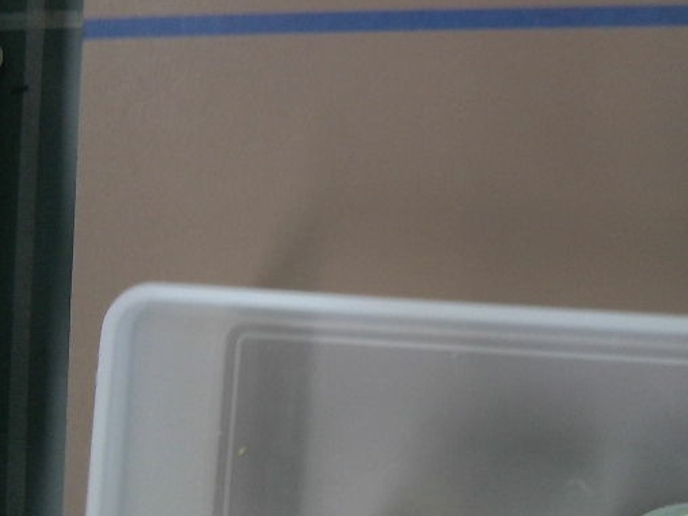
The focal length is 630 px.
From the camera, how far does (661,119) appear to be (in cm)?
32.9

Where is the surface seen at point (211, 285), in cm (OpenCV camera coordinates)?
(-7.1, 1.5, 34.0)

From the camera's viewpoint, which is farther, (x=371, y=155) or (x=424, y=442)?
(x=371, y=155)

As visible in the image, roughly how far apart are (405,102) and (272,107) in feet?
0.240

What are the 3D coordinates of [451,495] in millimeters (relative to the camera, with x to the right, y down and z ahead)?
(53, 118, 310)

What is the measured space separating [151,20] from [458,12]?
0.572ft

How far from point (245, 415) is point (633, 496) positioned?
7.73 inches

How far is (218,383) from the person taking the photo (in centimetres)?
33.1

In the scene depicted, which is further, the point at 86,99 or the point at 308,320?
the point at 86,99

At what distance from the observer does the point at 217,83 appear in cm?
35.7

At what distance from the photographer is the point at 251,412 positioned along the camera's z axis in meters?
0.327

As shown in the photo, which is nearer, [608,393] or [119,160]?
[608,393]

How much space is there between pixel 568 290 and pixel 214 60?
0.756 ft

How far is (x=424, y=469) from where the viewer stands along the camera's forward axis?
0.313m

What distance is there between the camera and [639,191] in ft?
1.067

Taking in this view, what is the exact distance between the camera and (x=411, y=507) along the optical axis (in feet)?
1.021

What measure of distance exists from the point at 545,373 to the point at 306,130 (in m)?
0.180

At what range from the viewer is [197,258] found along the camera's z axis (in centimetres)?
34.4

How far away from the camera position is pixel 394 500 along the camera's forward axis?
312 millimetres

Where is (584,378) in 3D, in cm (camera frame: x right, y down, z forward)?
(12.1, 6.1, 31.3)

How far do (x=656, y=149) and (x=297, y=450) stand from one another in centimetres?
24.3
